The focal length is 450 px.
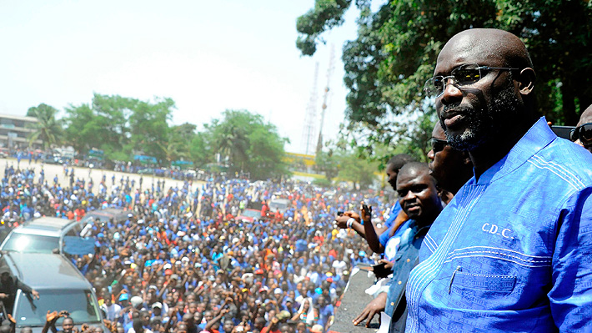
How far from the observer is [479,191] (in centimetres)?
101

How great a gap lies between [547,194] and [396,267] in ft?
5.64

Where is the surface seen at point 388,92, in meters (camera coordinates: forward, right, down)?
(9.36, 1.93, -1.56)

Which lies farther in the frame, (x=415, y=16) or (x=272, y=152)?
(x=272, y=152)

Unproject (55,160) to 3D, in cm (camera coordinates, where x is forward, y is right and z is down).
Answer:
(2917, -1572, -38)

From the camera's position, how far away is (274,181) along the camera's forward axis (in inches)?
1543

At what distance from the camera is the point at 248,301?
798 centimetres

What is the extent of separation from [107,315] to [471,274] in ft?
26.5

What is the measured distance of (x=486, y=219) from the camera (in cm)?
88

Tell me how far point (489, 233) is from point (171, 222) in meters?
16.1

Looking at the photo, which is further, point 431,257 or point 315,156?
point 315,156

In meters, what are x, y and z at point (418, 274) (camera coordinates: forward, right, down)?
(1.05, 0.29, 0.25)

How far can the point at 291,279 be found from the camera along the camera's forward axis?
9961mm

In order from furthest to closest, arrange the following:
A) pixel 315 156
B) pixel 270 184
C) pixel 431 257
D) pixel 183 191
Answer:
pixel 315 156 > pixel 270 184 > pixel 183 191 > pixel 431 257

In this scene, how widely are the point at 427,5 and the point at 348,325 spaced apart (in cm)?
588

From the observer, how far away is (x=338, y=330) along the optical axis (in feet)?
8.86

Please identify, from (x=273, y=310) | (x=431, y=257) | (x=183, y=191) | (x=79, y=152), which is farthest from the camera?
(x=79, y=152)

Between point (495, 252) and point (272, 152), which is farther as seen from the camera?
point (272, 152)

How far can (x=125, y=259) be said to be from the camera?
1059 centimetres

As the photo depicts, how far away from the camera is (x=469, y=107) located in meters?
1.02

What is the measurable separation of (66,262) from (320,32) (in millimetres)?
7970

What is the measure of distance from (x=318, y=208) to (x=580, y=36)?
17577mm

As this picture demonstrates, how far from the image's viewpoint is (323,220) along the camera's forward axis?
18719mm
